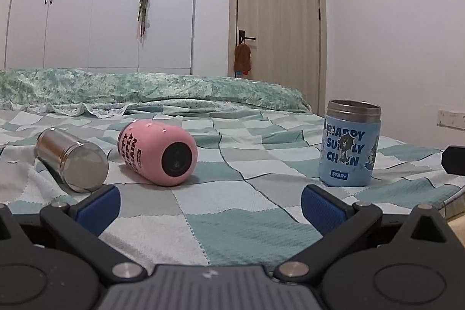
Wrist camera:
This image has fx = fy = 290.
From the camera's point of view, which is nearer: the pink cup at 158,152 or the checked bedspread at 243,229? Tell me briefly. -> The checked bedspread, by the look of it.
Measure the width of the pink cup at 158,152 from the image. Answer in a sentence. -> I'd put it at 0.078 metres.
